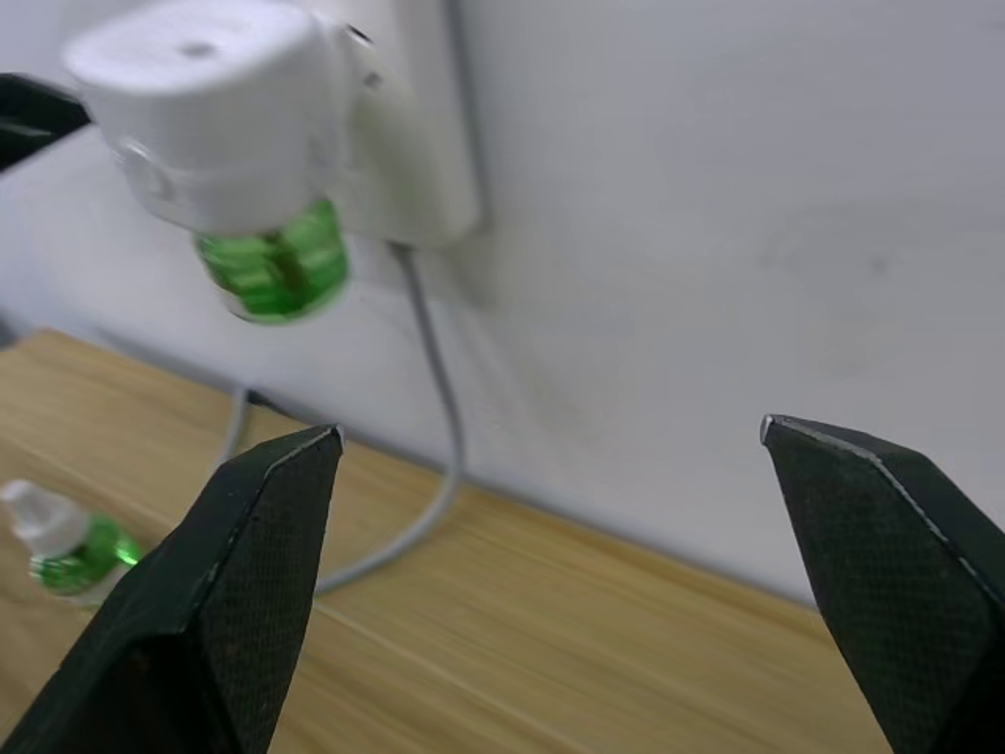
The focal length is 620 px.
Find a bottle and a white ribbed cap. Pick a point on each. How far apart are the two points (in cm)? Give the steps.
Bottle: at (82, 550), depth ≈ 31.7 cm
White ribbed cap: at (51, 525), depth ≈ 30.4 cm
Gap across the image ≈ 1.8 cm
Depth gap = 31.7 − 30.4 = 1.3 cm
Total distance = √(gap across the image² + depth gap²) = √(1.8² + 1.3²) = 2.2 cm
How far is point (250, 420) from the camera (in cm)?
41.9
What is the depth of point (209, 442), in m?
0.406
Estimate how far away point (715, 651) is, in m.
0.267
